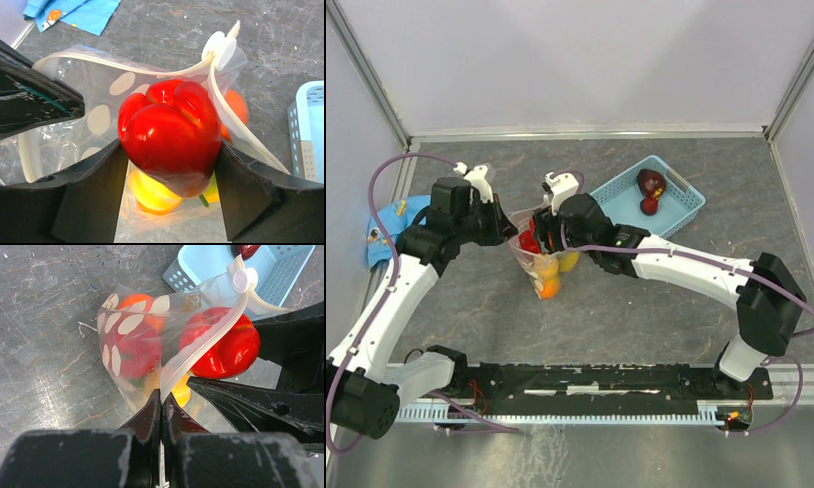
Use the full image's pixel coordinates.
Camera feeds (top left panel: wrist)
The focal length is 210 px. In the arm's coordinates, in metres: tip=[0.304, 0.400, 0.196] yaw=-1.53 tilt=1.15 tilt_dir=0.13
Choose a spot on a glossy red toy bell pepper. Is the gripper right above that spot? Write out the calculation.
Glossy red toy bell pepper: at (167, 124)
Going straight down, the gripper lands at: (170, 137)
Offset right in the image ~ 0.007 m
Offset up in the image ~ 0.001 m
Image right, in the arm's axes = (cos(yaw), sin(yaw)) = (cos(-1.53), sin(-1.53)) = (0.041, -0.999)
Image up, in the arm's axes = (-sin(yaw), cos(yaw)) = (0.999, 0.041)
Move = offset right * image right + offset up * image up = 0.007 * (0.041, -0.999) + 0.001 * (0.999, 0.041) = (0.001, -0.007) m
New position = tip + move = (0.304, 0.400) + (0.001, -0.007) = (0.305, 0.393) m
Distance to move = sqrt(0.001**2 + (-0.007)**2) = 0.007 m
Lined up (within 0.02 m)? 0.007 < 0.02, so yes
